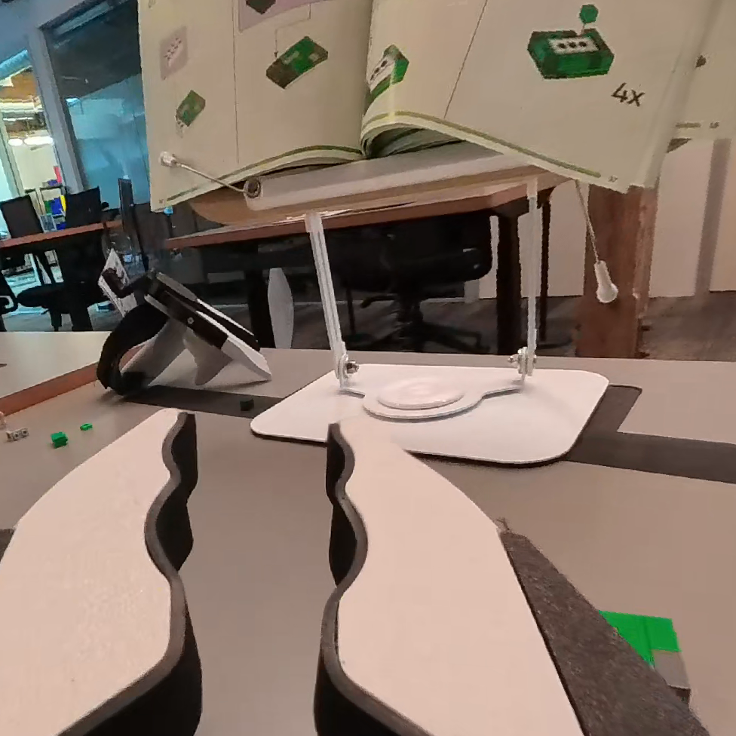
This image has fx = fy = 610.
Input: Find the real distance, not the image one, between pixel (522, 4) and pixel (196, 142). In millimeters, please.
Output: Roughly 213 millimeters.
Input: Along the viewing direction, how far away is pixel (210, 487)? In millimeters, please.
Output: About 369 millimeters.
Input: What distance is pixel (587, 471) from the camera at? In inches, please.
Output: It's about 13.8 inches away.
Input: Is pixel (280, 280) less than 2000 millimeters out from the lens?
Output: No.
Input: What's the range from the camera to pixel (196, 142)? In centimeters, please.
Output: Roughly 44.1 centimeters from the viewpoint.
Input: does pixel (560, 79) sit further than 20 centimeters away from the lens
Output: Yes.
